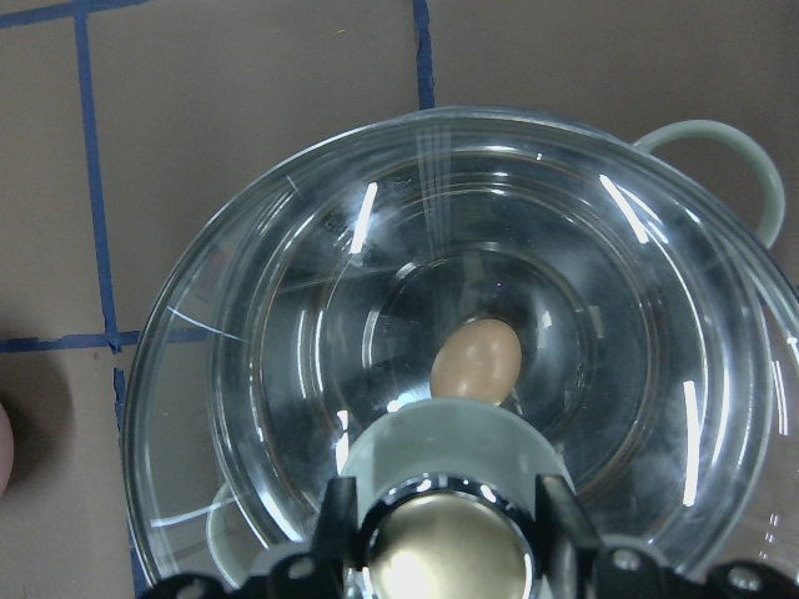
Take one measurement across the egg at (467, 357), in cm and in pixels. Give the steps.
Actual span ≈ 4.6 cm
Edge pixels: (437, 354), (520, 364)
Apparent span = √((520 - 437)² + (364 - 354)²) = 84 px
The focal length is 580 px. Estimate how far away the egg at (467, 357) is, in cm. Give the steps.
Distance = focal length × actual span / apparent span = 580 × 4.6 / 84 = 31.8 cm
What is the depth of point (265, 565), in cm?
11.4
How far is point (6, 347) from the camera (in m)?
0.430
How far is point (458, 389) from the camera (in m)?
0.313
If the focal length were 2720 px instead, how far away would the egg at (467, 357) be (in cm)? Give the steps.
Distance = focal length × actual span / apparent span = 2720 × 4.6 / 84 = 149.0 cm
